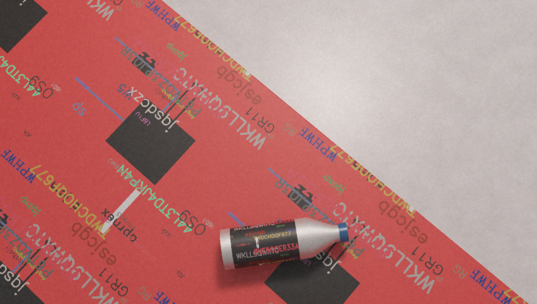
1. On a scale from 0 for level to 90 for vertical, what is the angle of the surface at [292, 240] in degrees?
around 6 degrees
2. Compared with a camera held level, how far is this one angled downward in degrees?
around 78 degrees
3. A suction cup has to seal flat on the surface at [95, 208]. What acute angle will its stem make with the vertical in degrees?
around 0 degrees
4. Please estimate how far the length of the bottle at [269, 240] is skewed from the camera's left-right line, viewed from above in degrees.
around 8 degrees
